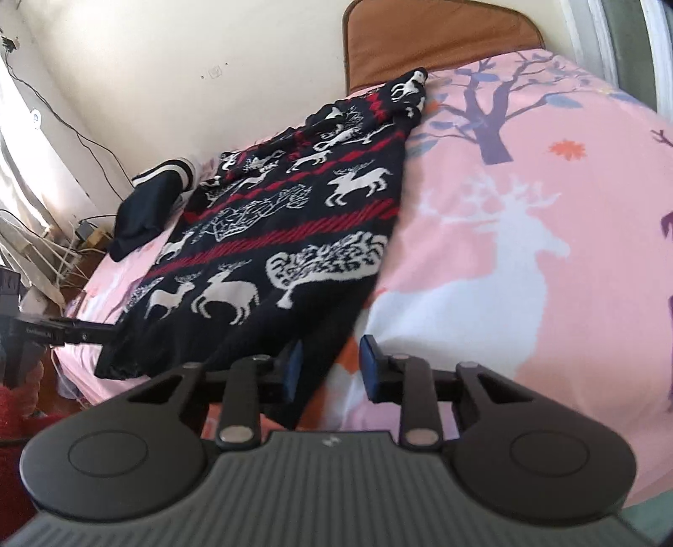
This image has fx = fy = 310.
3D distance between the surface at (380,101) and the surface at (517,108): 18.2cm
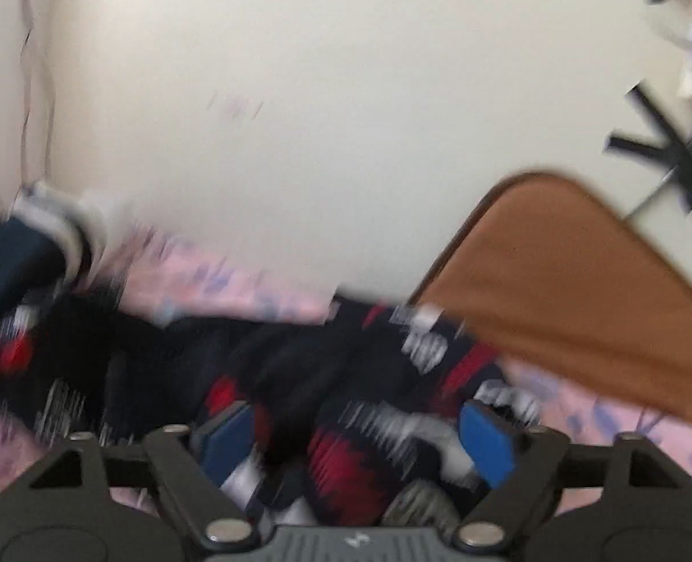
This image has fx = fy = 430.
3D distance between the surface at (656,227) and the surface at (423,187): 20.7cm
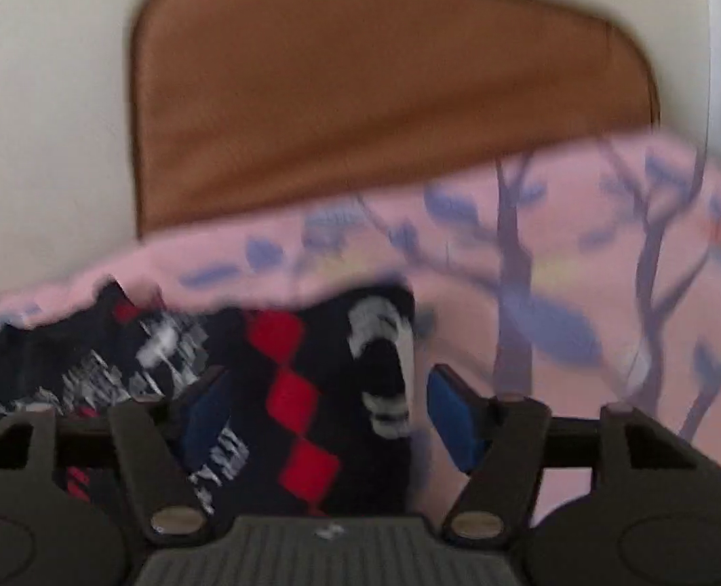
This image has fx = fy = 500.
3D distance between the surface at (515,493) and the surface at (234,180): 28.2cm
